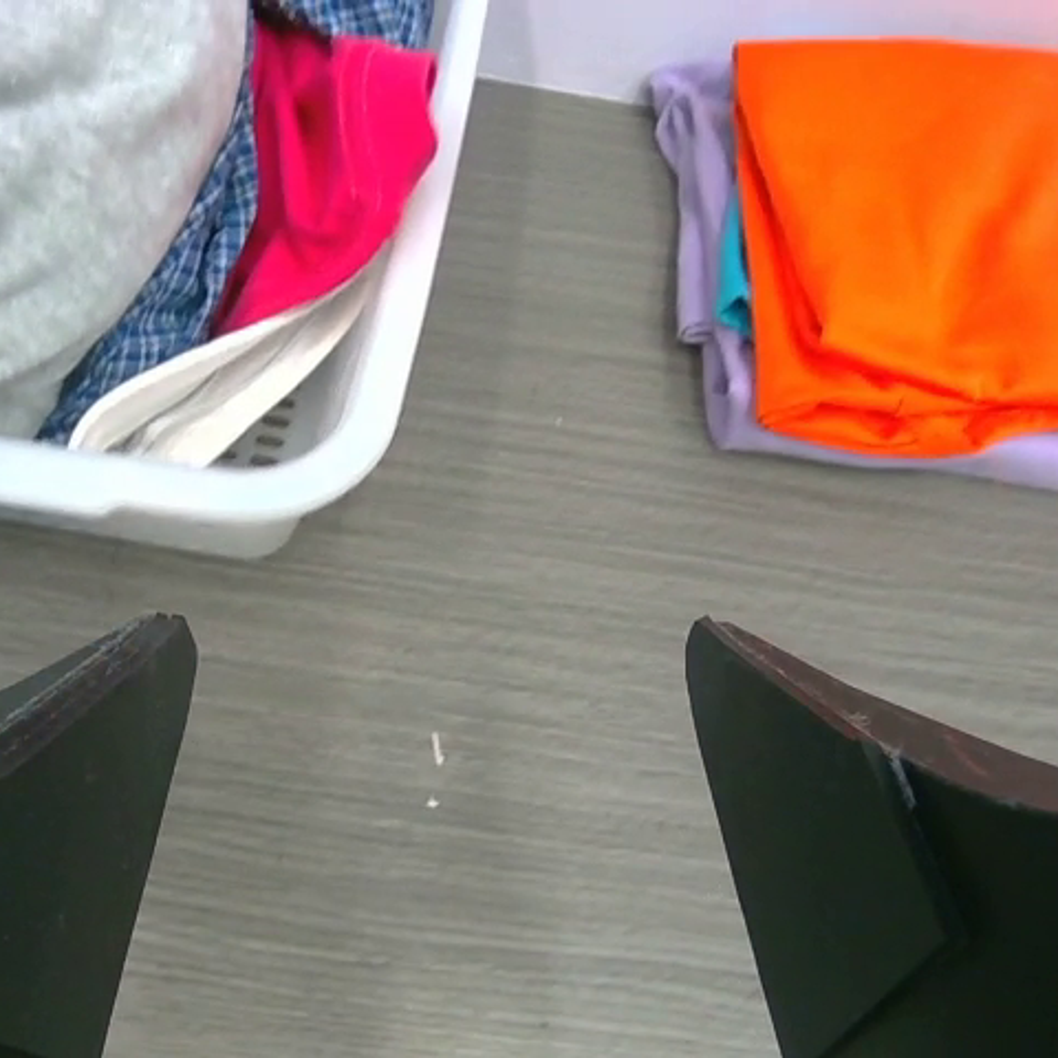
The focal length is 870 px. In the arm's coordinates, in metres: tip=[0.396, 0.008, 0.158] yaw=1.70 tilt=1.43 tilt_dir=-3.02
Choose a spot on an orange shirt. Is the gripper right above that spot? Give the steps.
Orange shirt: pixel (953, 199)
Going straight down, the gripper lands at: (401, 832)
Error right in the image ≈ 0.225 m
Error up in the image ≈ 0.249 m
Image right, in the arm's axes = (cos(yaw), sin(yaw)) = (cos(1.70), sin(1.70)) = (-0.129, 0.992)
Image up, in the arm's axes = (-sin(yaw), cos(yaw)) = (-0.992, -0.129)
Move = error right * image right + error up * image up = 0.225 * (-0.129, 0.992) + 0.249 * (-0.992, -0.129) = (-0.276, 0.191) m
New position = tip + move = (0.396, 0.008) + (-0.276, 0.191) = (0.120, 0.199) m
Length of the move = sqrt((-0.276)^2 + 0.191^2) = 0.336 m
Lined up (within 0.02 m)? 0.336 >= 0.02, so no
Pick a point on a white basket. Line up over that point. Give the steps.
White basket: pixel (120, 501)
Going straight down, the gripper lands at: (401, 832)
Error right in the image ≈ -0.072 m
Error up in the image ≈ 0.051 m
Image right, in the arm's axes = (cos(yaw), sin(yaw)) = (cos(1.70), sin(1.70)) = (-0.129, 0.992)
Image up, in the arm's axes = (-sin(yaw), cos(yaw)) = (-0.992, -0.129)
Move = error right * image right + error up * image up = -0.072 * (-0.129, 0.992) + 0.051 * (-0.992, -0.129) = (-0.041, -0.078) m
New position = tip + move = (0.396, 0.008) + (-0.041, -0.078) = (0.355, -0.070) m
Length of the move = sqrt((-0.041)^2 + (-0.078)^2) = 0.088 m
Lined up before moving (within 0.02 m)? 0.088 >= 0.02, so no
